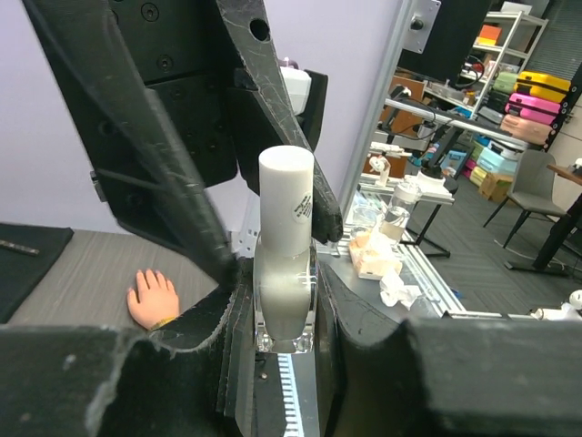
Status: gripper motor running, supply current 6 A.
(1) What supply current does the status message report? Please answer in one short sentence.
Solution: The reported supply current is 6 A.
(2) How far apart, point to point, are pixel (487, 293) and pixel (142, 210) (cm)? Just the number.
Solution: 274.9
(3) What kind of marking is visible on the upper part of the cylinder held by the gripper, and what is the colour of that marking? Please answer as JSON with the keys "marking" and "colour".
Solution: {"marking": "small printed text", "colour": "black"}
(4) Would you say pixel (462, 260) is behind the spot at (286, 196), depth-wise, from the camera's view?
Solution: Yes.
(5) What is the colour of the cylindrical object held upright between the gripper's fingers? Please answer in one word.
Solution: White
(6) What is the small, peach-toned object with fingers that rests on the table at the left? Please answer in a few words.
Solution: A model of a hand
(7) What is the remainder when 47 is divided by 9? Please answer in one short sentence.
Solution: The remainder is 2.
